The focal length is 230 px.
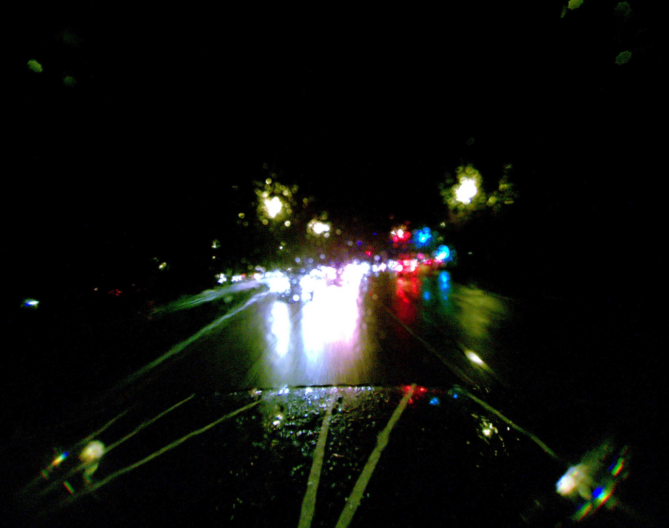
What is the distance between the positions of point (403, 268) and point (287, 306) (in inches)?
662

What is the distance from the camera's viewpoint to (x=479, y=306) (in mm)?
7934

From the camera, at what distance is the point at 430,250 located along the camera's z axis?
127 feet

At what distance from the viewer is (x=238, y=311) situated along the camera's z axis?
8762mm

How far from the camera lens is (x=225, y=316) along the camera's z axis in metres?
7.69

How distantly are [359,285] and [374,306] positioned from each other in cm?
871

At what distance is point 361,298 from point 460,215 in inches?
895

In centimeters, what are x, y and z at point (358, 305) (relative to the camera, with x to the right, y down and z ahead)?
(90, 153, 916)

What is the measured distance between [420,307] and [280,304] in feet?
19.0

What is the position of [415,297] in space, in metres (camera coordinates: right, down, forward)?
(3.63, 1.39, 10.64)

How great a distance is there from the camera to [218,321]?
699 centimetres

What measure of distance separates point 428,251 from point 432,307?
3319 cm

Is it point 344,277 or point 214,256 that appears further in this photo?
point 214,256

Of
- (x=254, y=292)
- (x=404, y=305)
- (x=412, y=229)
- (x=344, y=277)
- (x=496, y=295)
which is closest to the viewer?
(x=404, y=305)

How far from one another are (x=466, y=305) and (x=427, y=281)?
367 inches

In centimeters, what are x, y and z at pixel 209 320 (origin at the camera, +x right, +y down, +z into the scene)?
(-379, 161, 707)

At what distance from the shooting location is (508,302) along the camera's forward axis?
8683 mm

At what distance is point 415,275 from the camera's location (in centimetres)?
2425

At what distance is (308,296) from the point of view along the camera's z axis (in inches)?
447

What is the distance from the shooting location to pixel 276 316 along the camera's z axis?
7902mm

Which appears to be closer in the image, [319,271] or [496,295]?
[496,295]

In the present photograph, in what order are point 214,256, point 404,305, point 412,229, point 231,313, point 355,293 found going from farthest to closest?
point 214,256 → point 412,229 → point 355,293 → point 404,305 → point 231,313

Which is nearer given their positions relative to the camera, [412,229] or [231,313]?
[231,313]
